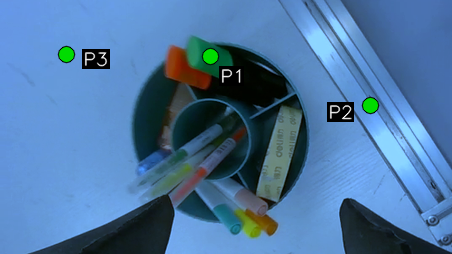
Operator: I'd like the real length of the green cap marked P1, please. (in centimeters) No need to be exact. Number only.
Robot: 4
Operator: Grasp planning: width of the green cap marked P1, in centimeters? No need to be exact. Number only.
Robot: 2
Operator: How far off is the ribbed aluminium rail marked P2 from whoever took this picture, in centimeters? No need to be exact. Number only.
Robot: 36
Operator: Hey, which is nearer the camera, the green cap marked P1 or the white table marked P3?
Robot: green cap
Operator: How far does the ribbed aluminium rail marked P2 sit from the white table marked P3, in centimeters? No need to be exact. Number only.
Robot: 34
